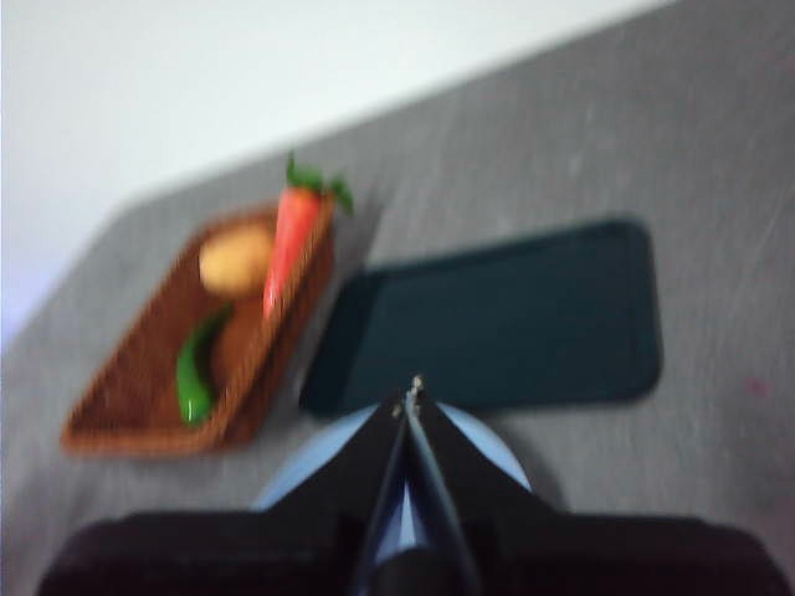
Centering the tool tip on the dark tray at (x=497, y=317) calls for a sideways translation of 6.7cm right.
The lateral correction needed for the pepper is to the left.
Along the tool axis, the dark tray sits beyond the tool tip by 26.1cm.
